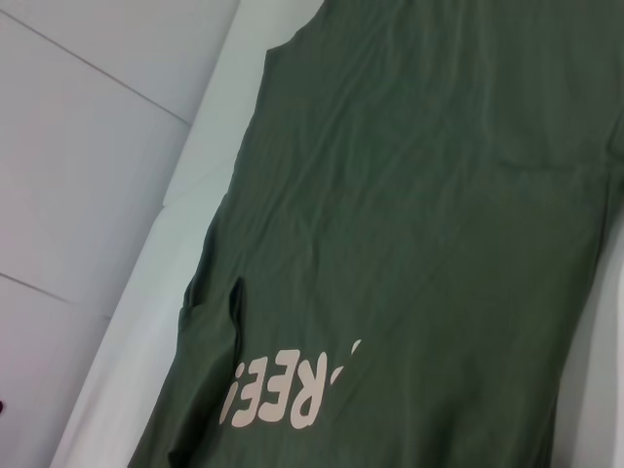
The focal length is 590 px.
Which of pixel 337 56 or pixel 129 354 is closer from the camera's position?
pixel 337 56

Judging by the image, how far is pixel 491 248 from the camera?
0.313 m

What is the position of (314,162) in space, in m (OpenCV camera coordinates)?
(-0.003, -0.071, 0.557)

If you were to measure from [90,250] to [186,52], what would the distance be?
0.438 m

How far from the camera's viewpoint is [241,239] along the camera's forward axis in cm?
62.4

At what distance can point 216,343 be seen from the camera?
1.770 feet

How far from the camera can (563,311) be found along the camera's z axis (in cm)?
26.0

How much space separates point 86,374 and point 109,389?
0.201 metres

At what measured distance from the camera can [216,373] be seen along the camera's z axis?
1.639ft

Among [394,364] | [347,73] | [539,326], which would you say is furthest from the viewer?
[347,73]

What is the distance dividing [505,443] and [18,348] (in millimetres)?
863

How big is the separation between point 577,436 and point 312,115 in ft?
1.465

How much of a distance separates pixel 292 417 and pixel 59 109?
0.813 m

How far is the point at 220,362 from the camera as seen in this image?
50.4 centimetres

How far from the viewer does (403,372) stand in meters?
0.324

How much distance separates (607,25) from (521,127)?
0.067 meters

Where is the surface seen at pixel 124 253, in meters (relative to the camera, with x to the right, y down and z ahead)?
(-0.336, 0.028, 1.033)

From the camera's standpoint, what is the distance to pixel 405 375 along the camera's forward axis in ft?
1.055

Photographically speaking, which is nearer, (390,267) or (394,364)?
(394,364)

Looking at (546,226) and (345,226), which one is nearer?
(546,226)

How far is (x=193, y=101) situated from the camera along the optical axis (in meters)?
1.157

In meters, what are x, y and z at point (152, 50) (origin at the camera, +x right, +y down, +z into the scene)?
(-0.311, -0.353, 1.124)

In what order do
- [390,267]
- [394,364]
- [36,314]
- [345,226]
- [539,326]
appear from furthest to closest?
1. [36,314]
2. [345,226]
3. [390,267]
4. [394,364]
5. [539,326]
